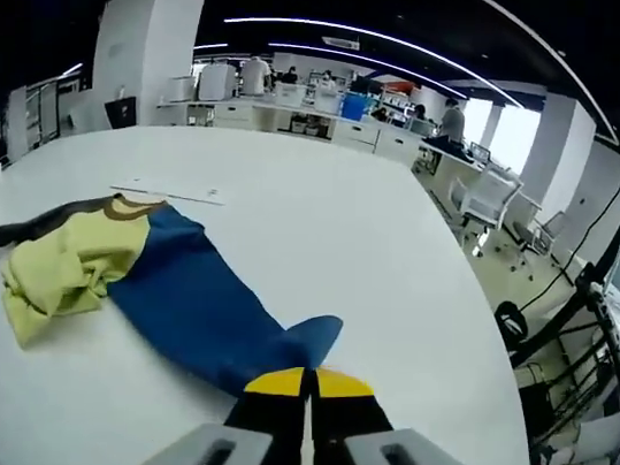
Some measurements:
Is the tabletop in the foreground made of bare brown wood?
No, it is white.
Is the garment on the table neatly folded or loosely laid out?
Loosely laid out
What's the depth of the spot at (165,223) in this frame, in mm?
308 mm
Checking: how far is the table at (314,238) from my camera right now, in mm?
347 mm
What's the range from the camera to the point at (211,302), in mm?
213 mm
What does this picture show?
A gripper with yellow-marked tips is at a blue and yellow-green garment lying on a white table, with people and desks in a large room behind.
